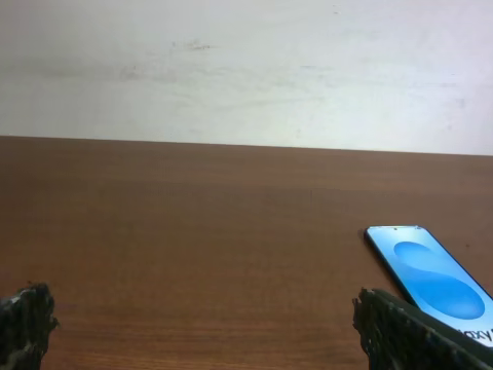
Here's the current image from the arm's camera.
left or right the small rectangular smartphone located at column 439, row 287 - Right
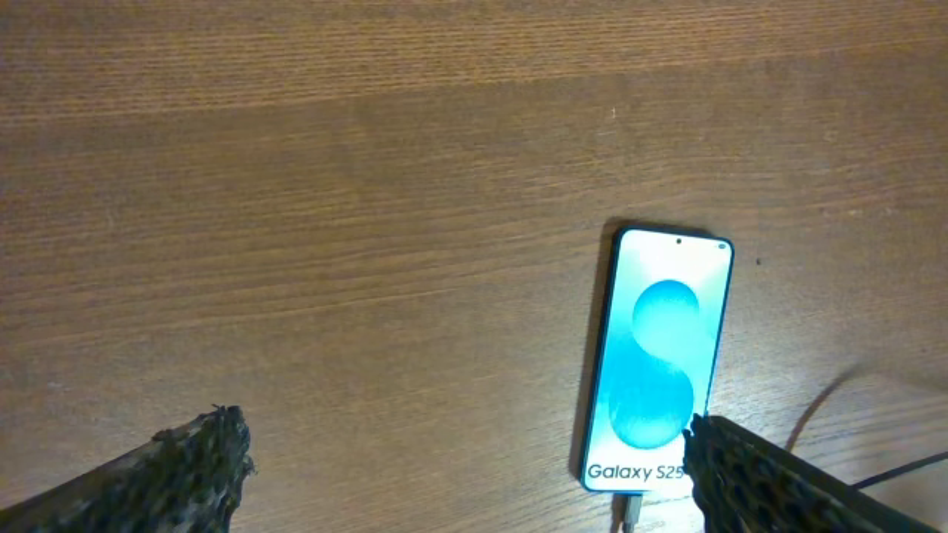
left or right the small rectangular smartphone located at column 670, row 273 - Right
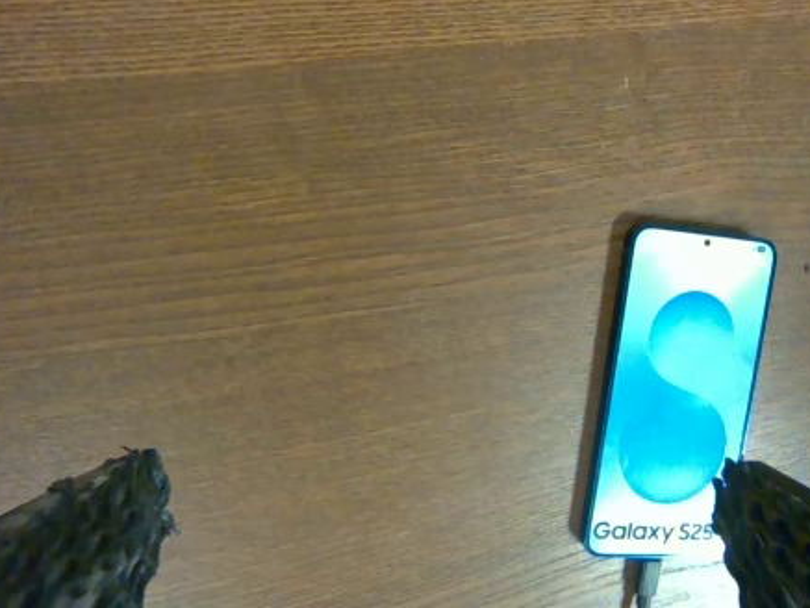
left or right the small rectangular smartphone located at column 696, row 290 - Right
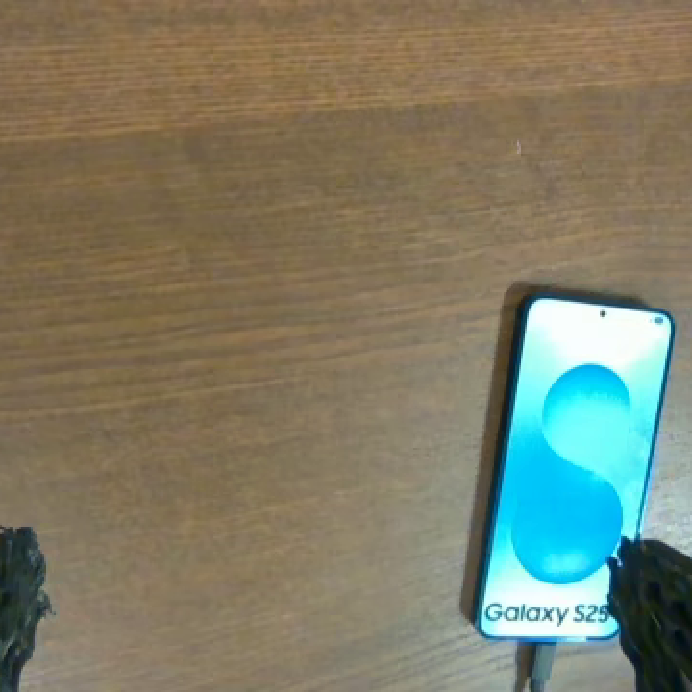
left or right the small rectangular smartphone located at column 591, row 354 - Right
